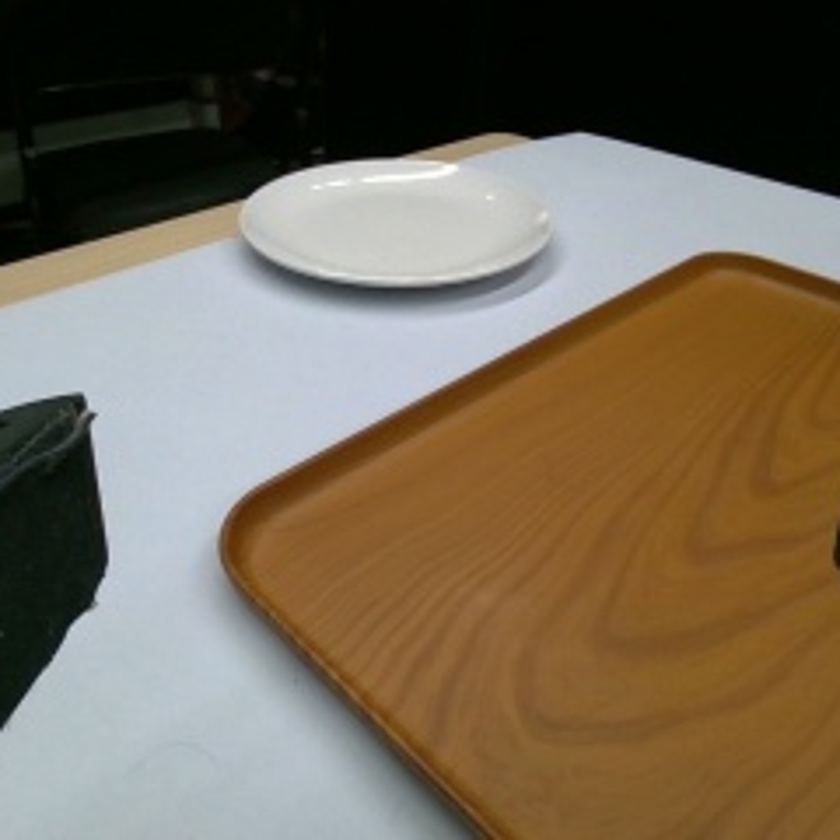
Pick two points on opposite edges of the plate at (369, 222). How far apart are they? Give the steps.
Physical span ≈ 19.6 cm
Edges: (243, 222), (551, 222)
Span in the image = 551 − 243 = 308 px
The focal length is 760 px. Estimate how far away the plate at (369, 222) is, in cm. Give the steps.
Distance from the camera = focal length × physical span / span in the image = 760 × 19.6 / 308 = 48.4 cm
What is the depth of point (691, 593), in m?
0.257
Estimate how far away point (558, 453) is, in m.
0.316
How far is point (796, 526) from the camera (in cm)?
28.4
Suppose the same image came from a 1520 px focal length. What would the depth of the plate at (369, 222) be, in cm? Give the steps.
Distance from the camera = focal length × physical span / span in the image = 1520 × 19.6 / 308 = 96.7 cm
